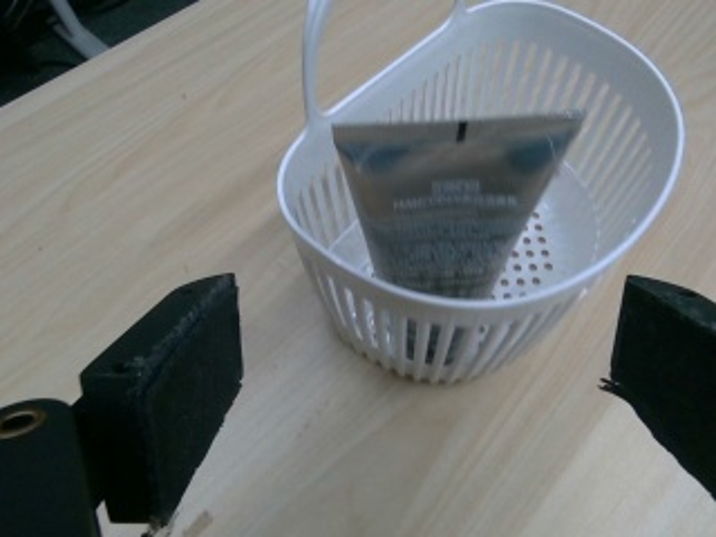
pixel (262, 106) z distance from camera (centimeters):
33.4
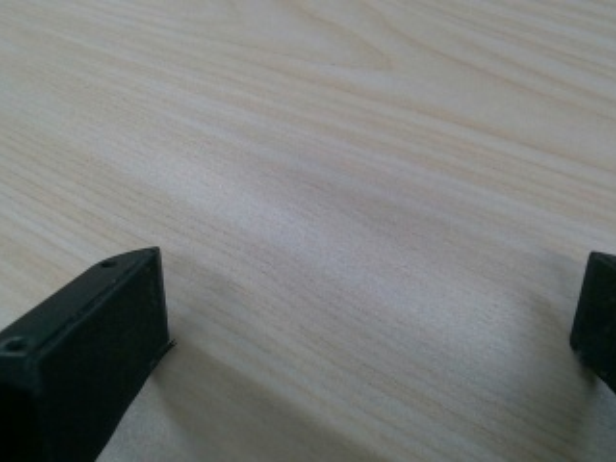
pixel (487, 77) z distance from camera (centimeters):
13.2
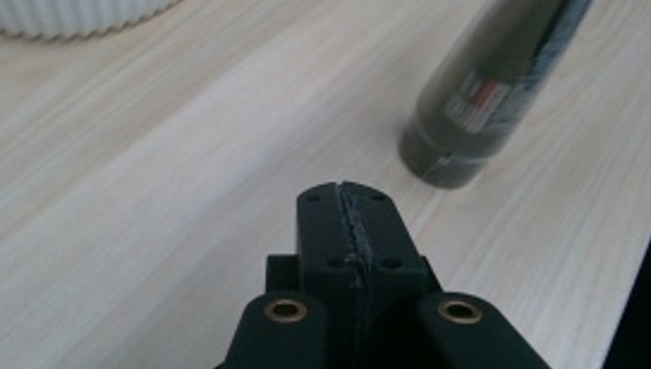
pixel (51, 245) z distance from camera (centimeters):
17.2
